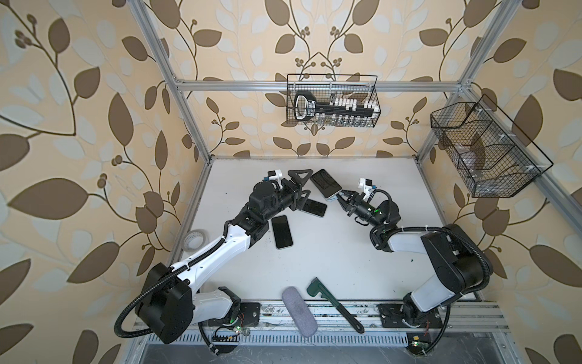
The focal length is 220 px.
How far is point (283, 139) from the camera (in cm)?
116.9
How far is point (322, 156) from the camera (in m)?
1.26
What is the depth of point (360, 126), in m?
0.91
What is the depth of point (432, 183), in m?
1.18
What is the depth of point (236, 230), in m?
0.56
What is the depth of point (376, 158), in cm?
123.5
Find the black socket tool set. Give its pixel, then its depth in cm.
(336, 111), 85.0 cm
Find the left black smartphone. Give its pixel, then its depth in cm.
(282, 234), 93.1 cm
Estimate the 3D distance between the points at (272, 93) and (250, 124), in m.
0.20
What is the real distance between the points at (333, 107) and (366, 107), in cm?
12.3
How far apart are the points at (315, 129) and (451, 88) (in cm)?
60.3
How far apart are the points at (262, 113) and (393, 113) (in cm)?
61.5
